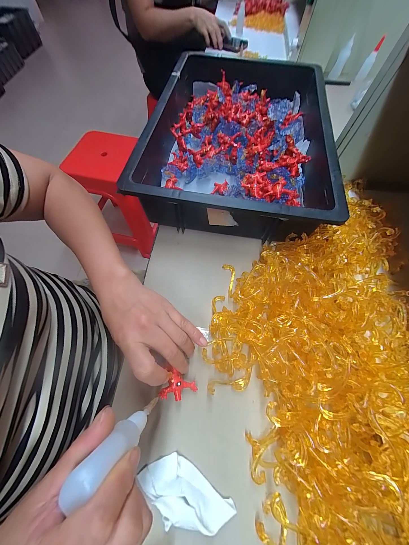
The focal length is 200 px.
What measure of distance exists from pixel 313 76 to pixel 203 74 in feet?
0.84

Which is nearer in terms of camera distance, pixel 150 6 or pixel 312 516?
pixel 312 516

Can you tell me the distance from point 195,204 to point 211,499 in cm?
33.3

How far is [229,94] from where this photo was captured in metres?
0.47

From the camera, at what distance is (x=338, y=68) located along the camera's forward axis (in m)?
0.59

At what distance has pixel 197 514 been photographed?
19.4 centimetres

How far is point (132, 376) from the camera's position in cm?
23.5

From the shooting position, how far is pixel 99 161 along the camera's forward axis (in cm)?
106.3

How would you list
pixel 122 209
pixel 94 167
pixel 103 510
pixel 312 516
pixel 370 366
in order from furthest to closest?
pixel 94 167 → pixel 122 209 → pixel 370 366 → pixel 312 516 → pixel 103 510

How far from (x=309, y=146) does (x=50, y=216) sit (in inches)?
17.98

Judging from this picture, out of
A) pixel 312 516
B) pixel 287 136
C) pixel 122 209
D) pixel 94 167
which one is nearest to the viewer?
pixel 312 516

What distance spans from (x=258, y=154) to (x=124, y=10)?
1.39 metres

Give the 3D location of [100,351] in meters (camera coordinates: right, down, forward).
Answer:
(-0.156, 0.118, 0.295)

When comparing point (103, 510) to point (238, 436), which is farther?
point (238, 436)

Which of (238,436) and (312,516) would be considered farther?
(238,436)

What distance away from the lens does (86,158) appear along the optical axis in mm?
1075

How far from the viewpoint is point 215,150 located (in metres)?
0.40

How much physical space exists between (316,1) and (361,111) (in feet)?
1.36

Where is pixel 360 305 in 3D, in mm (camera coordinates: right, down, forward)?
(192, 41, 241)

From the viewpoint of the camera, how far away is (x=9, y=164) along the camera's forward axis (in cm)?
22.6

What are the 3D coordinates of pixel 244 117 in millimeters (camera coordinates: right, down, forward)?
(83, -321, 407)

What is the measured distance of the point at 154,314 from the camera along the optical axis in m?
0.22

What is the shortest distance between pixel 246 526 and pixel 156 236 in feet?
1.23
